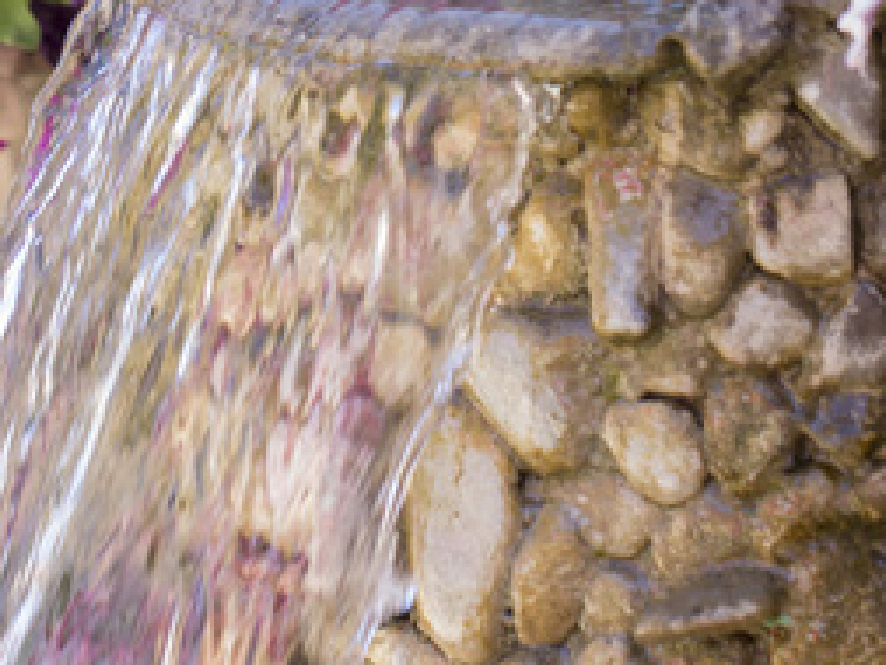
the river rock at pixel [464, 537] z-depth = 80.1 cm
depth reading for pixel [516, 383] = 78.7 cm
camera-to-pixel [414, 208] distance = 80.1 cm
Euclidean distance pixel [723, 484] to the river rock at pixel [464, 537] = 7.3 cm
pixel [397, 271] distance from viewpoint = 80.3 cm
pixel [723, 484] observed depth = 77.0 cm
